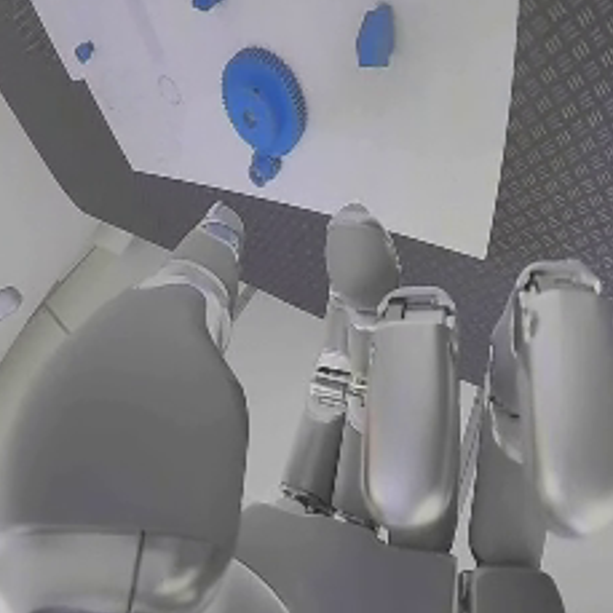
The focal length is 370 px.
[request] Going by depth from the camera, is the surface at 526,218 the nearer one relative to the surface at 400,57?
a: Yes
b: No
[reply] b
[request] If you measured straight from the surface at 400,57 to the surface at 33,338 with a ruler, what would you get?
a: 57 inches
b: 121 inches
c: 256 inches
[reply] a
[request] Compute the depth of the surface at 534,151 in camera coordinates.
a: 11 inches
b: 6 inches
c: 4 inches
[reply] b
[request] Tell me the distance from the viewpoint to the surface at 499,81.
a: 10 inches
b: 6 inches
[reply] b
[request] Is the surface at 49,298 nearer than 30 inches to the camera or not?
a: Yes
b: No
[reply] b
[request] What's the depth to the surface at 421,103?
a: 31 inches
b: 15 inches
c: 7 inches
d: 3 inches
[reply] c
